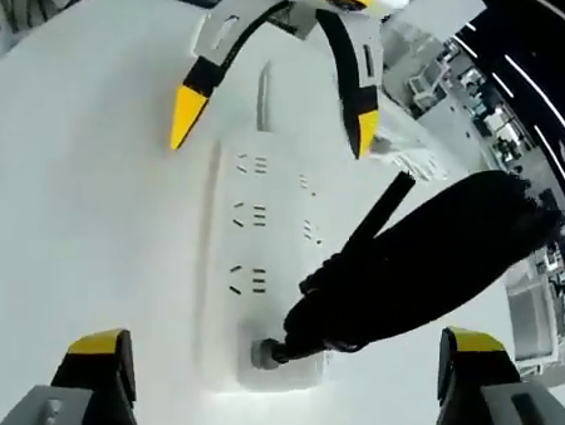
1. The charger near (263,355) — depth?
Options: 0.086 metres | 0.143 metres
0.143 metres
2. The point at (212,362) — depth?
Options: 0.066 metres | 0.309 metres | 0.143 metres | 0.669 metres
0.143 metres
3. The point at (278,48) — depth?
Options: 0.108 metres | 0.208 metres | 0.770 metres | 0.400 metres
0.400 metres
